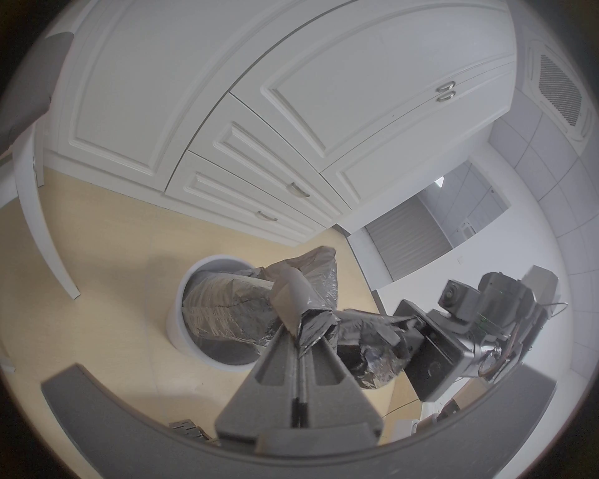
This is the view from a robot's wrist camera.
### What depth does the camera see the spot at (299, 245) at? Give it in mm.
1165 mm

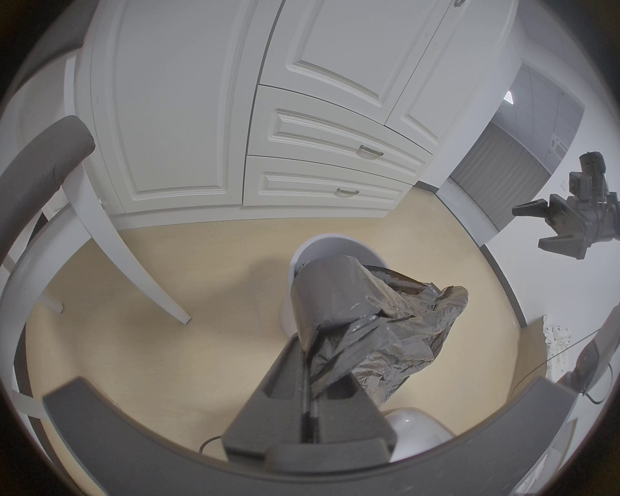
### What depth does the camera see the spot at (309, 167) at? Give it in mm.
509 mm

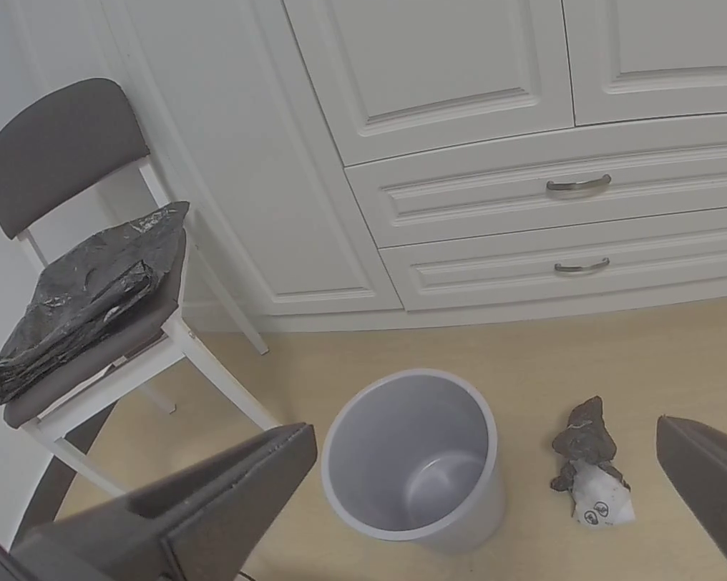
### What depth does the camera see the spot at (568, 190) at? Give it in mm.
529 mm

